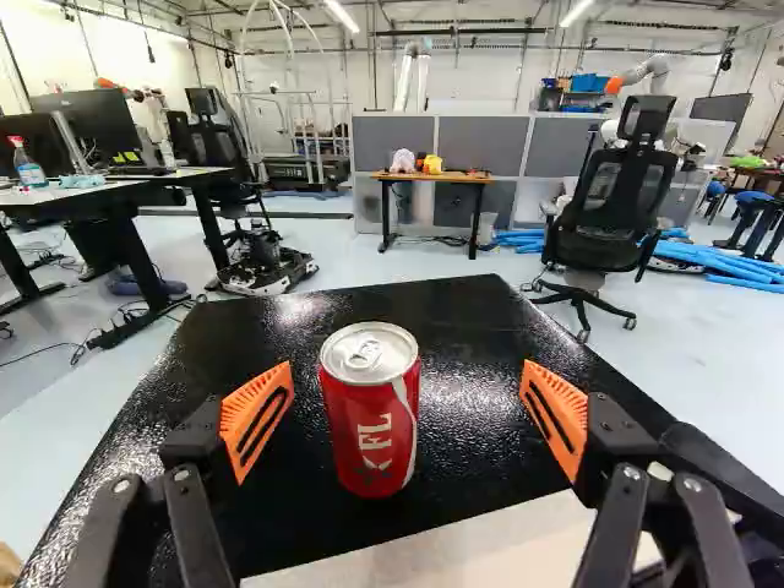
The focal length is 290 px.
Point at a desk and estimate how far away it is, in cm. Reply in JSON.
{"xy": [110, 196], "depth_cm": 124.5}
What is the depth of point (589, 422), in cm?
12.4
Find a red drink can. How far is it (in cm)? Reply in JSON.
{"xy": [370, 409], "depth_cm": 15.4}
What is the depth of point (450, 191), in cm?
298.0
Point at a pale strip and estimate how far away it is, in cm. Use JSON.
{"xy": [455, 544], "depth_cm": 17.3}
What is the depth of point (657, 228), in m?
1.527
